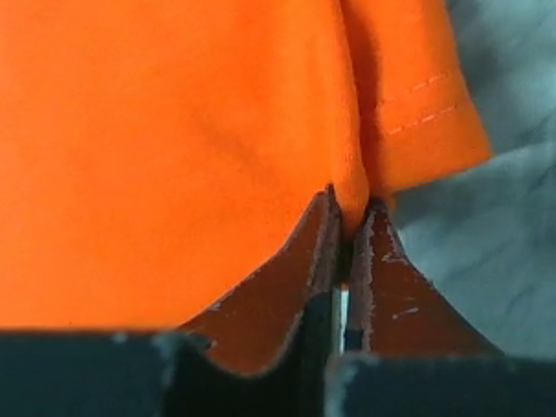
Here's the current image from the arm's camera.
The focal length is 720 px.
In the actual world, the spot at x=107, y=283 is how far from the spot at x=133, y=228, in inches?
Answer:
Around 0.7 in.
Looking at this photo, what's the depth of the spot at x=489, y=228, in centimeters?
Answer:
Its depth is about 15.6 cm.
